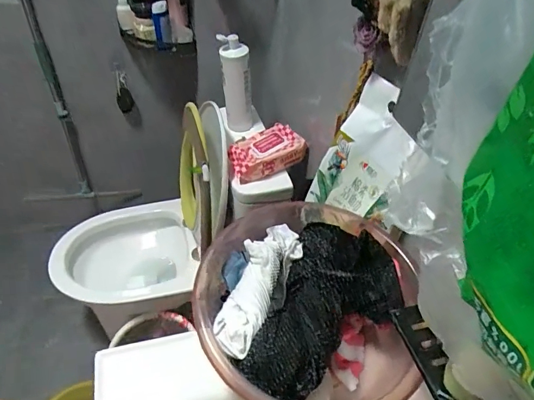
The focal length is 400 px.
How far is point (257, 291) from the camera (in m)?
0.556
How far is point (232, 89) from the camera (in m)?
1.016
